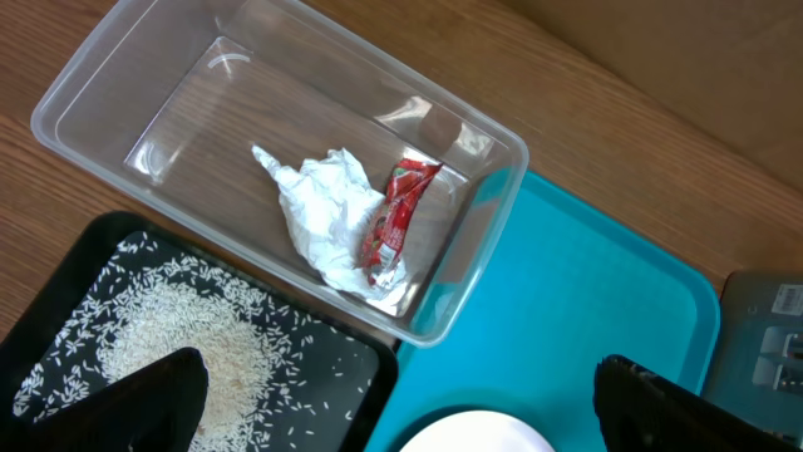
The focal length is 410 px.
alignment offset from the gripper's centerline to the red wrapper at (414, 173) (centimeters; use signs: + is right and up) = [1.0, -5.4]
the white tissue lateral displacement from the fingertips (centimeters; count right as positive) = -6.2
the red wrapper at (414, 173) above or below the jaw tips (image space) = above
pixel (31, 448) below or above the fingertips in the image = below
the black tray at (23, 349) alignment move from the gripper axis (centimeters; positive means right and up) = [-29.5, -15.1]
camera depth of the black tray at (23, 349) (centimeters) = 31.4
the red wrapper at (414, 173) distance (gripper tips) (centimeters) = 30.9
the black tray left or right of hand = left
